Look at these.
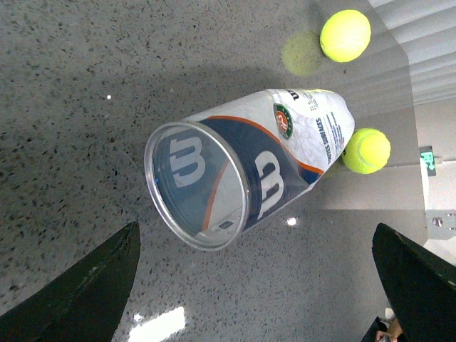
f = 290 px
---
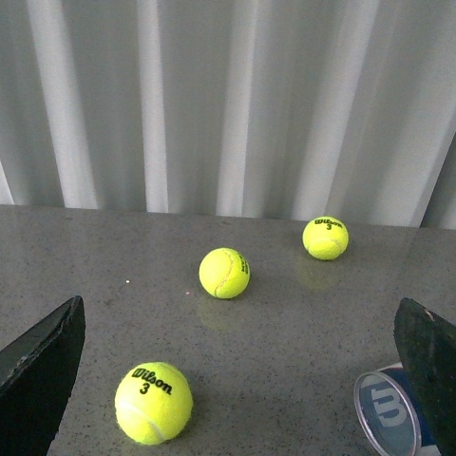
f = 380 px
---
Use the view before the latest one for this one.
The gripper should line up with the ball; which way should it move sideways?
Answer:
Right
